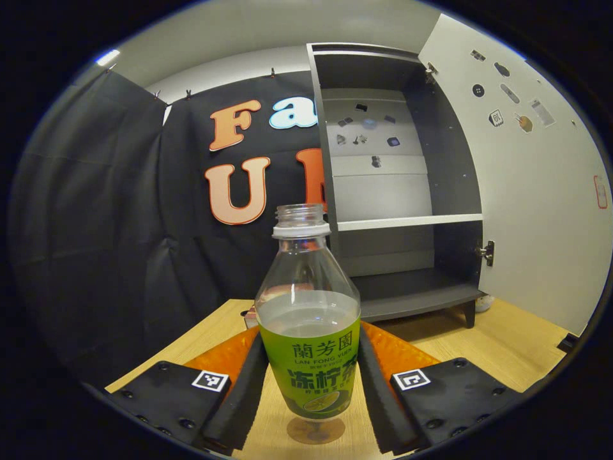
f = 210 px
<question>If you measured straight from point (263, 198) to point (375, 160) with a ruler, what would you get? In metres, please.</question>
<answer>0.461</answer>
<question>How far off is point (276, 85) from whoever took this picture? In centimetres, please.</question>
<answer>83.3</answer>
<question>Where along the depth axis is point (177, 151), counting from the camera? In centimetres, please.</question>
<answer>81.3</answer>
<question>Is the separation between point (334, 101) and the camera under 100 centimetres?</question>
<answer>Yes.</answer>
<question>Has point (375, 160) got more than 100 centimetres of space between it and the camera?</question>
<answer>No.</answer>
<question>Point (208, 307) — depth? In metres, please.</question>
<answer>0.876</answer>
